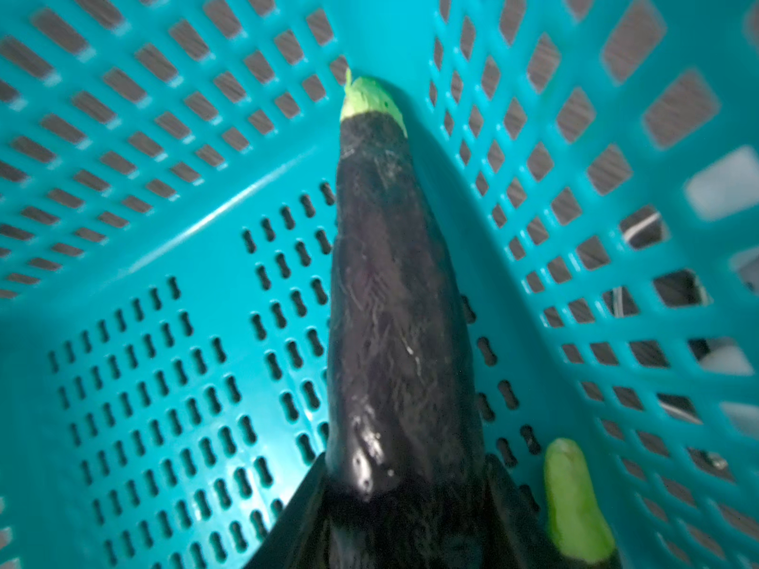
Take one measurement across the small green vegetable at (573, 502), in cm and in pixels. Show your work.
True size ≈ 1.4 cm
Opposite edges: (548, 512), (595, 495)
Size in pixels = √((595 - 548)² + (512 - 495)²) = 50 px
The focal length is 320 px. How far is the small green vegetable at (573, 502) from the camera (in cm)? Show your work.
Distance from the camera = focal length · true size / size in pixels = 320 · 1.4 / 50 = 9.0 cm
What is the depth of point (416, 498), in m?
0.061
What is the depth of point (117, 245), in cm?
12.3
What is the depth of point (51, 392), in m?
0.132
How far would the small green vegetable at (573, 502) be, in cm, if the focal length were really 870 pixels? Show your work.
Distance from the camera = focal length · true size / size in pixels = 870 · 1.4 / 50 = 24.4 cm
